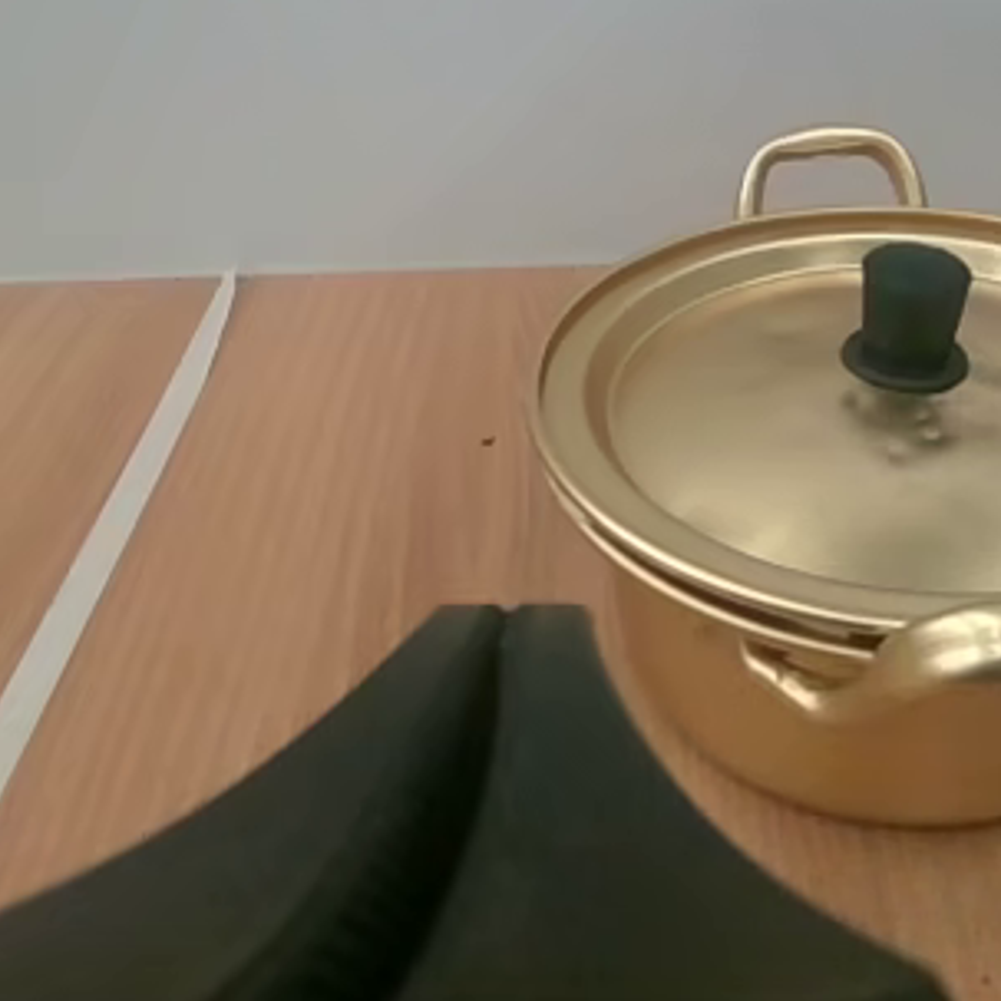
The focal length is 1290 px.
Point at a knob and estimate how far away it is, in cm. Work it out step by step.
Position in the image: (913, 289)
Opposite edges: (904, 391), (909, 243)
Apparent span = sqrt((909 - 904)^2 + (391 - 243)^2) = 148 px
Actual span: about 3.2 cm
Depth = focal length * actual span / apparent span = 1290 * 3.2 / 148 = 27.9 cm
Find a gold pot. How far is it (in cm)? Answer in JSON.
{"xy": [929, 480], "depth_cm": 25.2}
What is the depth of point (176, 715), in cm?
30.2
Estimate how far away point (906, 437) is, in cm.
26.2
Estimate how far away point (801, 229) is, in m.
0.353
